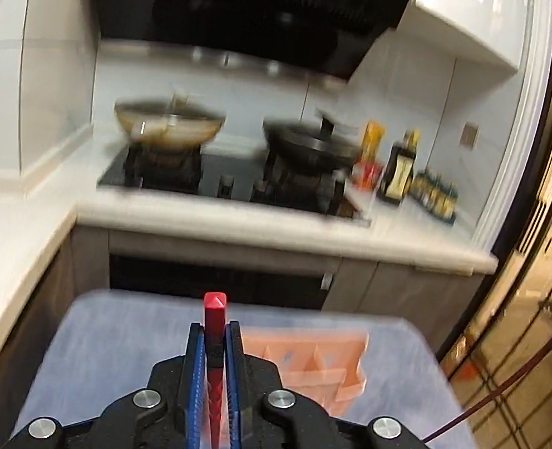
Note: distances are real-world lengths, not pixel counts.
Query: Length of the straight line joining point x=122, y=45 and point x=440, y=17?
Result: 1.029 m.
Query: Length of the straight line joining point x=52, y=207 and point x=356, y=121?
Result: 1.145 m.
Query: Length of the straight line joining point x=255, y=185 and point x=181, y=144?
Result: 0.223 m.
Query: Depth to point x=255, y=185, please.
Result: 0.909 m.
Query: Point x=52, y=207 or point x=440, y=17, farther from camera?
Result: Point x=440, y=17.
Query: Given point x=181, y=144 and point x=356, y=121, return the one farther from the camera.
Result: Point x=356, y=121.
